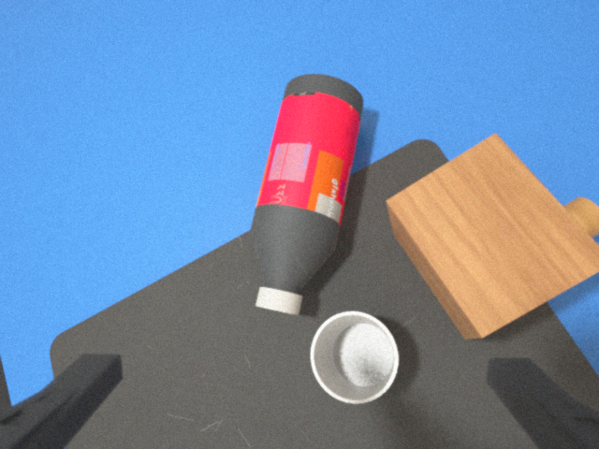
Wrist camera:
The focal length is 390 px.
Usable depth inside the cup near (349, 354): 44 mm
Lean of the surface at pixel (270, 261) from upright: 58 deg
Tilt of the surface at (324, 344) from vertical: 4 deg
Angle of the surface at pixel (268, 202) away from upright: 65 deg
